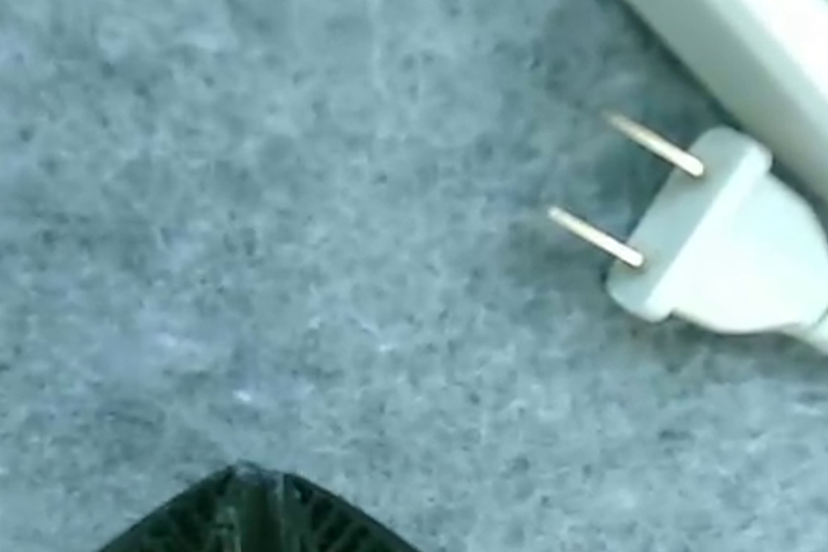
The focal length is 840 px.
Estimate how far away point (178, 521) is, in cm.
10.7
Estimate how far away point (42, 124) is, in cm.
10.6
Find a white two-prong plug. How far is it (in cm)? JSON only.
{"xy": [728, 253], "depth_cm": 10.1}
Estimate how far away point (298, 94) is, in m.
0.106
